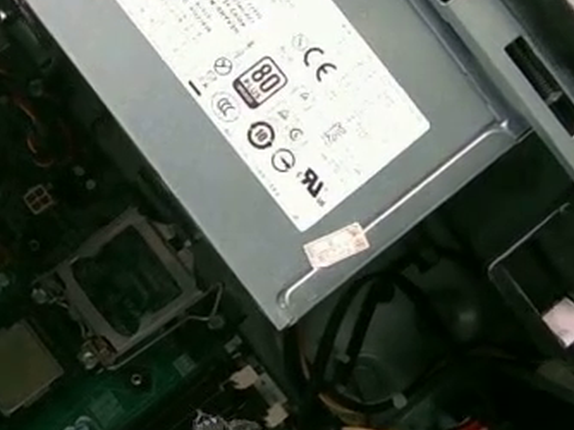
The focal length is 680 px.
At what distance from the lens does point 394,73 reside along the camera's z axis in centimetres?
17.5

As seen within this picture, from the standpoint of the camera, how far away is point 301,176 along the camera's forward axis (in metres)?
0.17

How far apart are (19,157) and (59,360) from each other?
0.09 m

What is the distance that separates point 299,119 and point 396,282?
0.18m

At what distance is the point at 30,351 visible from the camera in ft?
0.94

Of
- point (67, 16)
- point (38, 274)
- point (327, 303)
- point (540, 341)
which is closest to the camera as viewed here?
point (67, 16)

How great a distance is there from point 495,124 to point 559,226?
3.1 centimetres

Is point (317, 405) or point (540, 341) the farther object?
point (317, 405)

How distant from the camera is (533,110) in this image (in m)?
0.17

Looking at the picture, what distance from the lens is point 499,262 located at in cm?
18.2

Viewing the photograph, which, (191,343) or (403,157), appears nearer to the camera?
(403,157)

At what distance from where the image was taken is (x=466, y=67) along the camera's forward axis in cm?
17.9

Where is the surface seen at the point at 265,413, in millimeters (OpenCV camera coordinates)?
(-10, 86, 301)

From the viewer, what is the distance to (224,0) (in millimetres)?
167

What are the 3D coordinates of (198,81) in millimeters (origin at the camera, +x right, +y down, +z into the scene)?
(-22, -33, 166)

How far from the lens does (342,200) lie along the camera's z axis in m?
0.17

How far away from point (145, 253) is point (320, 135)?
0.15 meters

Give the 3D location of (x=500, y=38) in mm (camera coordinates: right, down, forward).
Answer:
(51, -43, 170)

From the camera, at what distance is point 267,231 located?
0.556 ft

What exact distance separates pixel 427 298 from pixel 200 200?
0.650ft

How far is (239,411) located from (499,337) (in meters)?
0.13

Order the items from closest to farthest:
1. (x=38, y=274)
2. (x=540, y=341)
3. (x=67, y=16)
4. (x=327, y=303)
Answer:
(x=67, y=16) → (x=540, y=341) → (x=38, y=274) → (x=327, y=303)
